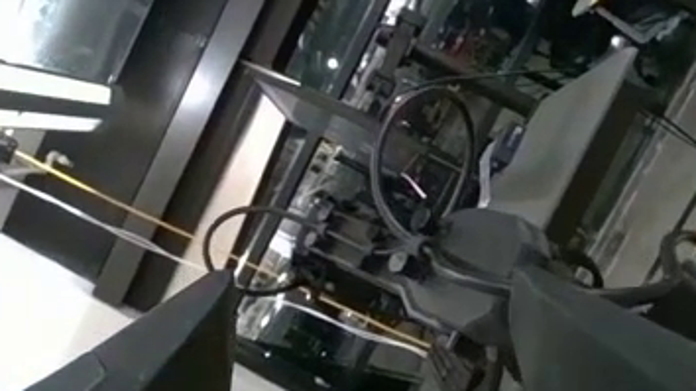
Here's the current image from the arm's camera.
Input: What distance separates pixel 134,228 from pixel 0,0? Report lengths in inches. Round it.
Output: 65 inches
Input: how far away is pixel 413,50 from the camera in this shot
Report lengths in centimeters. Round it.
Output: 144 centimeters
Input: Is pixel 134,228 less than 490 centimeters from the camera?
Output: Yep
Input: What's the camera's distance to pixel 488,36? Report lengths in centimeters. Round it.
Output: 374 centimeters
